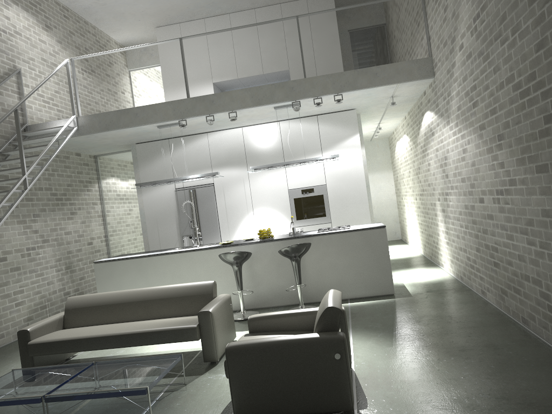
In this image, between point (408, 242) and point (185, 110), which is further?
point (408, 242)

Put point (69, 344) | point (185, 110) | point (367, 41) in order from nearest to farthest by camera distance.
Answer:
point (69, 344) → point (185, 110) → point (367, 41)

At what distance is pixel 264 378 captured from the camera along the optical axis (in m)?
3.24

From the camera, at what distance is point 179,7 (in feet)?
34.0

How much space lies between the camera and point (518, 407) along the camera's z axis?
299cm

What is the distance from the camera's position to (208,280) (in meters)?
7.04

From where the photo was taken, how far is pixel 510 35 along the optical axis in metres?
3.96

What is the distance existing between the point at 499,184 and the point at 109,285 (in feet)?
18.2

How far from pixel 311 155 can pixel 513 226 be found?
464 centimetres

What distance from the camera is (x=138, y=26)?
11059 millimetres

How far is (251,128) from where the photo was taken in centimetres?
883

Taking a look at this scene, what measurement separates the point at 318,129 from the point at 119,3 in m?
4.98

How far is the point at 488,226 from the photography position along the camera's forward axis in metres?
5.29

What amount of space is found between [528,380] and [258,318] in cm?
206

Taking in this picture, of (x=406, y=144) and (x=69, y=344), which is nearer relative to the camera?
(x=69, y=344)

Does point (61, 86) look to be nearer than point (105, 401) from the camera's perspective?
No

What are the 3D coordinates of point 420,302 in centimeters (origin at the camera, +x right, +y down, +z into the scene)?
(183, 121, 607)

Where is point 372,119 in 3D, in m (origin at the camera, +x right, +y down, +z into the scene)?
(2.03, -1.85, 10.09)

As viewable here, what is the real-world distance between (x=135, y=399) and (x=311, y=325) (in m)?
1.60

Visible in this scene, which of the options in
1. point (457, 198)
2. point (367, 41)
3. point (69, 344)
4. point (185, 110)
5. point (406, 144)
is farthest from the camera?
point (367, 41)

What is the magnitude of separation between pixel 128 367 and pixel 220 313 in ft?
3.66

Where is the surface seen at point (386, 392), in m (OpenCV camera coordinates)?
(0.80, 1.35, 3.48)

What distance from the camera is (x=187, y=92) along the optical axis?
24.4 feet
